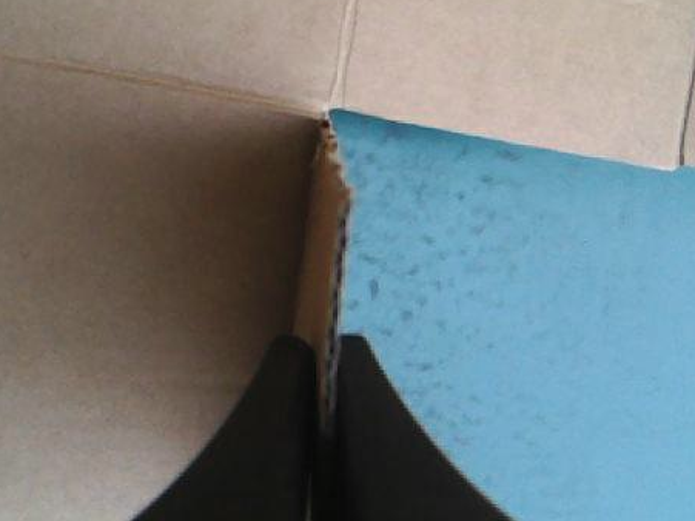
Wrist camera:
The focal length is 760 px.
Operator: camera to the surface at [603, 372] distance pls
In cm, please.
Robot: Maybe 25.8 cm.
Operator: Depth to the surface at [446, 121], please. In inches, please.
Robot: Looks like 8.0 in.
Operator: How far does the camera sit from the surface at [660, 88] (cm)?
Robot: It's about 23.1 cm away.
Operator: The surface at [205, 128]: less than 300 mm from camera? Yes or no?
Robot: Yes
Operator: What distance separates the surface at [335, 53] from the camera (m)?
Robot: Close to 0.186 m.
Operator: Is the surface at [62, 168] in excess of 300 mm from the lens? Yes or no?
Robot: No
